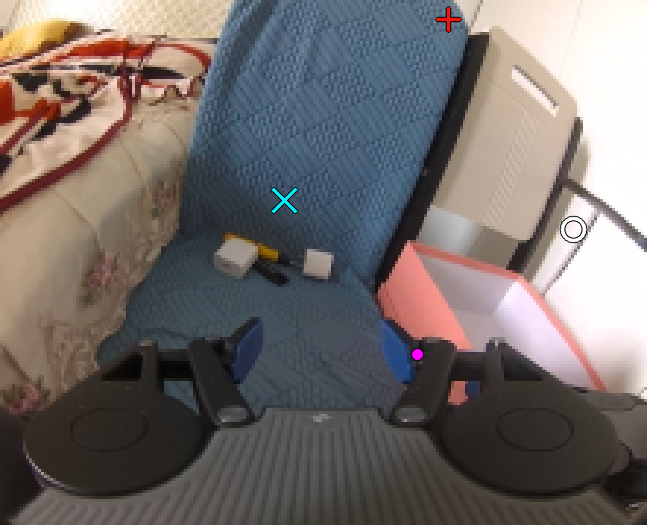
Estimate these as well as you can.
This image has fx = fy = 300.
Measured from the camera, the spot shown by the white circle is 57.8 centimetres away.
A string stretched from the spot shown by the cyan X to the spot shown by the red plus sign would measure 42.3 centimetres.
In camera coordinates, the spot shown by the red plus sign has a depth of 35.3 centimetres.
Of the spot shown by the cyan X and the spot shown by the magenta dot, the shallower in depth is the spot shown by the magenta dot.
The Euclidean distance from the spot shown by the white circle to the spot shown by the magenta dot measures 78.1 centimetres.
